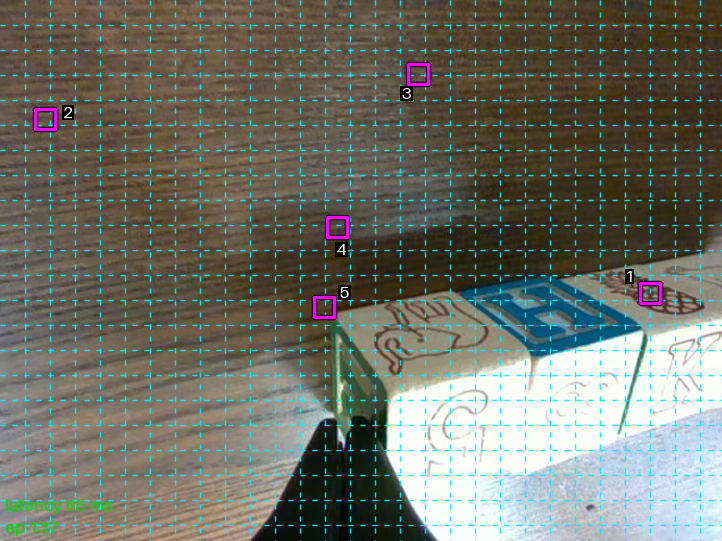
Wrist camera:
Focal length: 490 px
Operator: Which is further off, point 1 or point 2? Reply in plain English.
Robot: Between point 2 and point 1, the one that lies farther from the camera is point 1.
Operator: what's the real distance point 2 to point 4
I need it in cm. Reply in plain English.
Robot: The 3D distance between point 2 and point 4 comes to 5.4 centimetres.
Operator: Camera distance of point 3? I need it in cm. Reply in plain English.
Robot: The camera sees point 3 at a depth of 9.6 centimetres.
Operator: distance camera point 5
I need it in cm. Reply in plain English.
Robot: The distance from the camera to point 5 is 10.7 centimetres.
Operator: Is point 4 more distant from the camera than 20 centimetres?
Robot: No.
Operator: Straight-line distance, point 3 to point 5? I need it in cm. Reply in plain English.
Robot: The actual distance between point 3 and point 5 is close to 5.2 centimetres.
